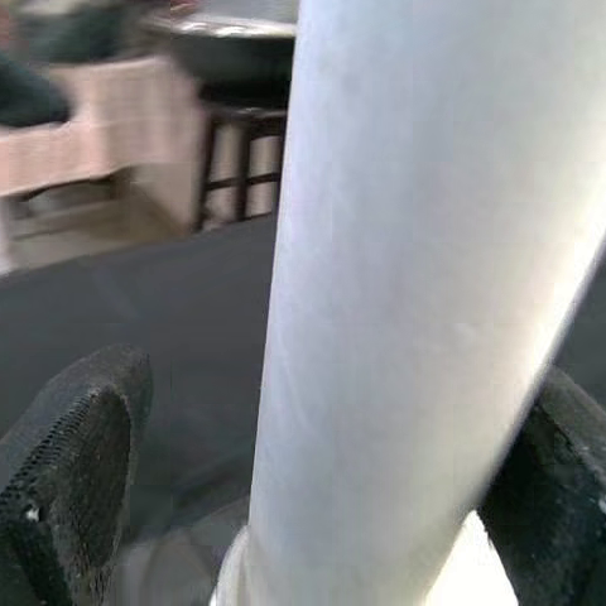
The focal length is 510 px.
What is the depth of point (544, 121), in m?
0.05
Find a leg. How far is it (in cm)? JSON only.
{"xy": [415, 291], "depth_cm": 5.3}
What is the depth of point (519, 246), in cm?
5.1
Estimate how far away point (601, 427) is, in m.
0.07
